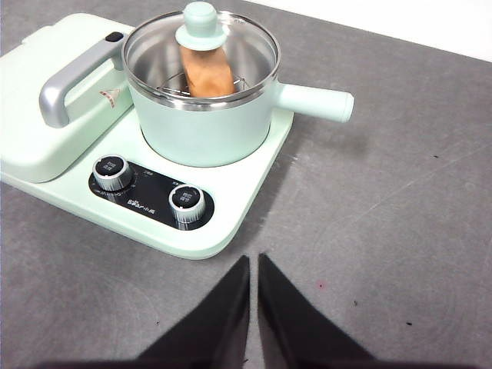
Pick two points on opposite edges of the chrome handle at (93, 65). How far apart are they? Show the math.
True span ≈ 12.8 cm
Endpoints: (43, 116), (124, 35)
Span in pixels = √((124 − 43)² + (116 − 35)²) = 115 px
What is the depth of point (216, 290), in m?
0.094
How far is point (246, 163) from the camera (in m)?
0.380
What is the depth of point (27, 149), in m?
0.333
